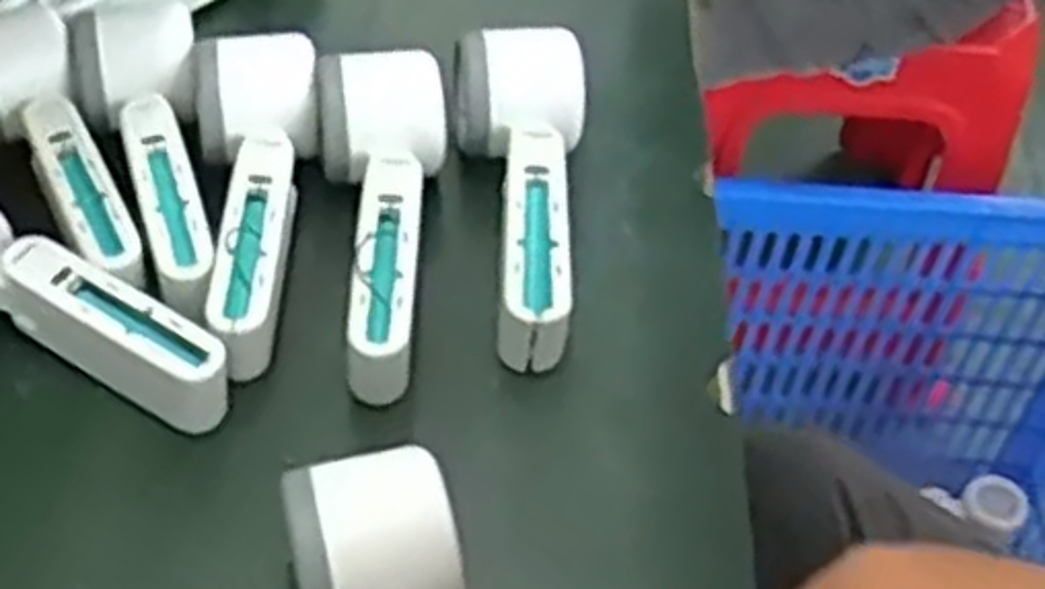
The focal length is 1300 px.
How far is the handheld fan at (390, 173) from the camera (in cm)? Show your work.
Opposite edges: (379, 51), (393, 404)
Actual size ~ 15.1 cm
Apparent size = sqrt((393 - 379)**2 + (404 - 51)**2) = 353 px
Depth = focal length * actual size / apparent size = 1300 * 15.1 / 353 = 55.6 cm
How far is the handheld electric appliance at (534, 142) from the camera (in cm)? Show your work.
Opposite edges: (518, 27), (518, 374)
Actual size ~ 15.0 cm
Apparent size = 374 - 27 = 347 px
Depth = focal length * actual size / apparent size = 1300 * 15.0 / 347 = 56.2 cm
